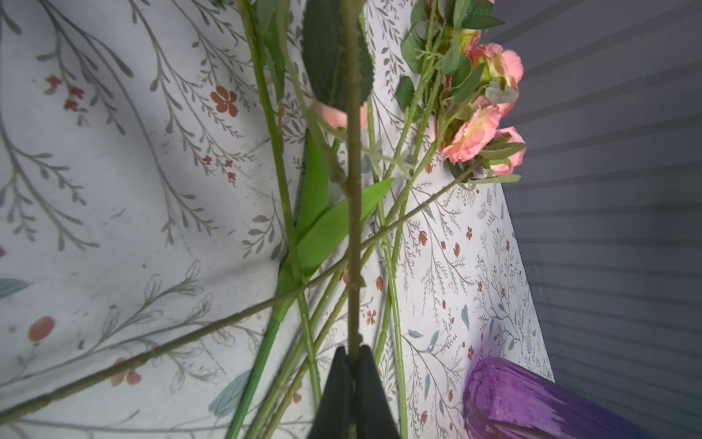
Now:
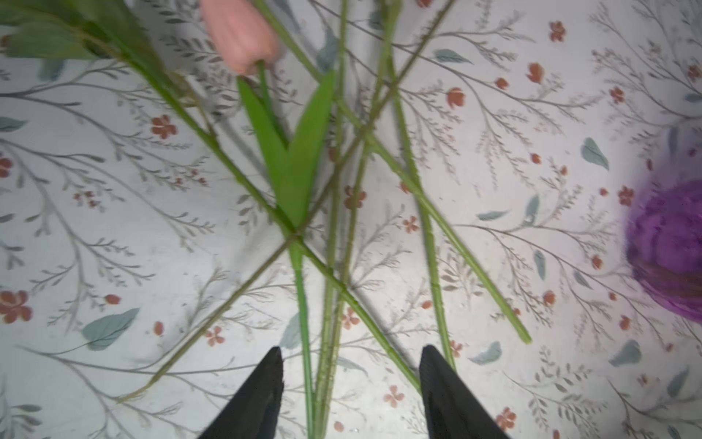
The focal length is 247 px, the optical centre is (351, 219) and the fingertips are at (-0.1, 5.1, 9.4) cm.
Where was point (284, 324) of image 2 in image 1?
[227, 380]
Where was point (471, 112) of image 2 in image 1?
[426, 253]
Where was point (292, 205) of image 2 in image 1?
[311, 255]
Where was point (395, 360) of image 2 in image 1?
out of view
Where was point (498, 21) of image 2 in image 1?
[452, 208]
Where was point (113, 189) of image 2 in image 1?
[119, 112]
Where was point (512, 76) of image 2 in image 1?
[448, 244]
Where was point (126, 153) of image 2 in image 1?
[167, 91]
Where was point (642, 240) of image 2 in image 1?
[472, 387]
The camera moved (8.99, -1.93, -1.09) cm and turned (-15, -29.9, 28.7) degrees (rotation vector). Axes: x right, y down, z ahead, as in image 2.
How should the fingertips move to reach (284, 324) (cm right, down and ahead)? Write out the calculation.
In image 1: (227, 380)
Lens distortion: small
Corrected for the turn = (227, 380) rotated by (15, 29.9, -28.7) degrees = (429, 300)
Disparity in x = 429 - 284 = 145 px
Pixels from centre = 429 - 351 = 78 px
Depth = (focal length * move right - pixels from centre * move ahead) / disparity = (247 * 8.99 - 78 * (-1.09)) / 145 = (2220.53 - (-85.02)) / 145 = 2305.55 / 145 = 15.9 cm
Right of the camera: about -4.3 cm
Down from the camera: about 6.3 cm
Offset = (right, down, depth) - fingertips = (-4.3, 6.3, 15.9) - (-0.1, 5.1, 9.4) = (-4.2, 1.2, 6.5) cm
Is that point where the fingertips would close? no
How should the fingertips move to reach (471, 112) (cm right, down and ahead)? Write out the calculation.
In image 1: (426, 253)
Lens distortion: small
Corrected for the turn = (426, 253) rotated by (15, 29.9, -28.7) degrees = (604, 90)
Disparity in x = 604 - 471 = 133 px
Pixels from centre = 604 - 351 = 253 px
Depth = (focal length * move right - pixels from centre * move ahead) / disparity = (247 * 8.99 - 253 * (-1.09)) / 133 = (2220.53 - (-275.77)) / 133 = 2496.3 / 133 = 18.8 cm
Right of the camera: about 9.2 cm
Down from the camera: about -7.6 cm
Offset = (right, down, depth) - fingertips = (9.2, -7.6, 18.8) - (-0.1, 5.1, 9.4) = (9.3, -12.7, 9.4) cm
Is that point where the fingertips would close? no
